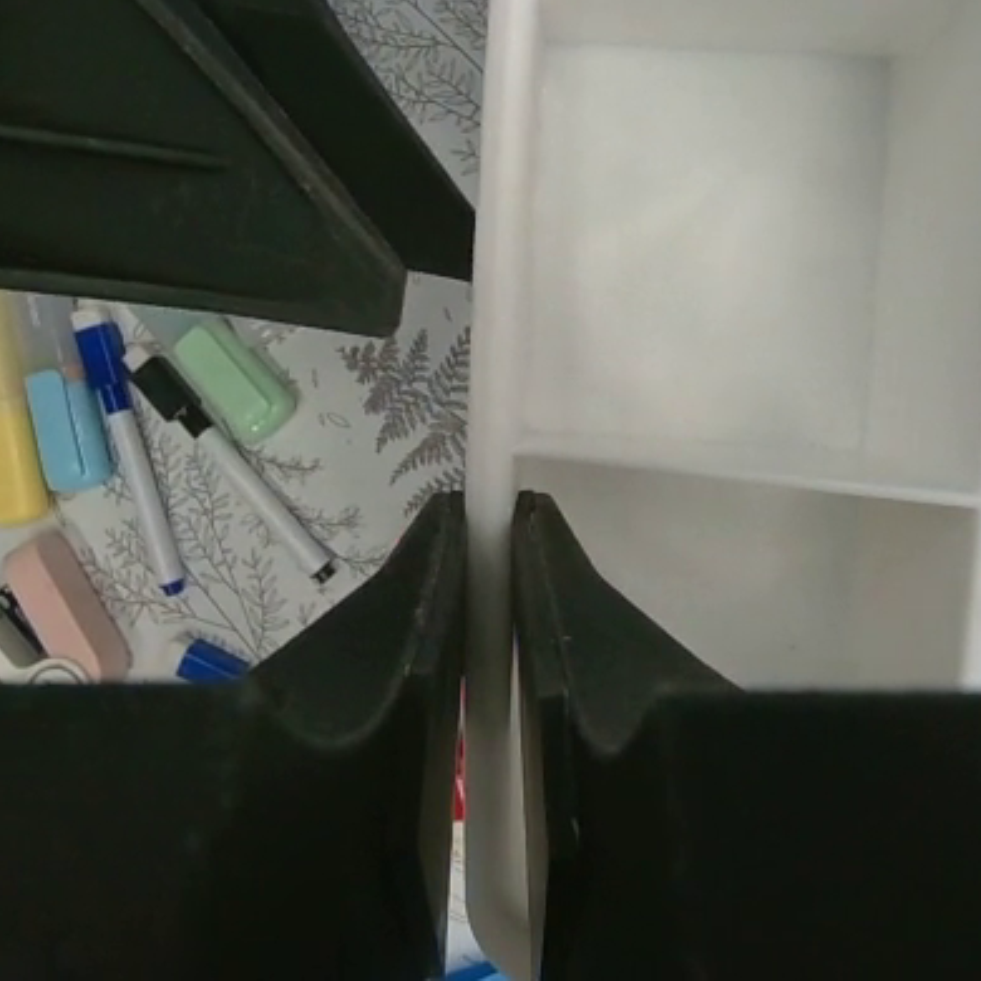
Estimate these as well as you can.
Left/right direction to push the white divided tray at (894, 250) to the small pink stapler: left.
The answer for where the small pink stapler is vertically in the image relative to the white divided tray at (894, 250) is down.
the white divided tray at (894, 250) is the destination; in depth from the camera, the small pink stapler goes closer
